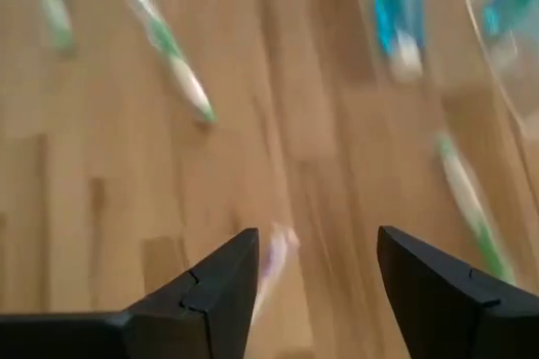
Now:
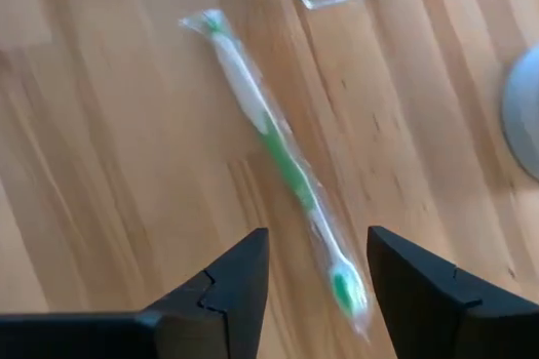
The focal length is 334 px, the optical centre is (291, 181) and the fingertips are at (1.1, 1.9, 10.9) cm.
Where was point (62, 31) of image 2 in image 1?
[342, 148]
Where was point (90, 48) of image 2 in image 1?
[357, 161]
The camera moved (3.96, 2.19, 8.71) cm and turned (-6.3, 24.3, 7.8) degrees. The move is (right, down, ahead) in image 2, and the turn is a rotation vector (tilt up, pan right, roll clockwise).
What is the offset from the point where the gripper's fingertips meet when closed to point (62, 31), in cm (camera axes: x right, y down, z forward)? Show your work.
Same point in image 1: (342, 148)
Lens distortion: small
Without the rotation = (342, 148) rotated by (6.3, -24.3, -7.8) degrees = (190, 111)
Disparity in x = 190 - 62 = 128 px
Pixels from centre = 190 - 291 = -101 px
Depth = (focal length * move right - pixels from centre * move ahead) / disparity = (334 * 3.96 - (-101) * 8.71) / 128 = (1322.64 - (-879.71)) / 128 = 2202.35 / 128 = 17.2 cm
Right of the camera ≈ -12.0 cm
Down from the camera ≈ -7.9 cm
From the fingertips = (right, down, depth) - fingertips = (-12.0, -7.9, 17.2) - (1.1, 1.9, 10.9) = (-13.1, -9.8, 6.3) cm
If I closed now, would that point be between the fingertips? no
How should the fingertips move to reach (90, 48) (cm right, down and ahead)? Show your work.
Same point in image 1: (357, 161)
Lens distortion: small
Without the rotation = (357, 161) rotated by (6.3, -24.3, -7.8) degrees = (207, 124)
Disparity in x = 207 - 90 = 117 px
Pixels from centre = 207 - 291 = -84 px
Depth = (focal length * move right - pixels from centre * move ahead) / disparity = (334 * 3.96 - (-84) * 8.71) / 117 = (1322.64 - (-731.64)) / 117 = 2054.28 / 117 = 17.6 cm
Right of the camera ≈ -10.8 cm
Down from the camera ≈ -7.1 cm
From the fingertips = (right, down, depth) - fingertips = (-10.8, -7.1, 17.6) - (1.1, 1.9, 10.9) = (-11.9, -9.0, 6.7) cm
If I closed now, would that point be between the fingertips? no
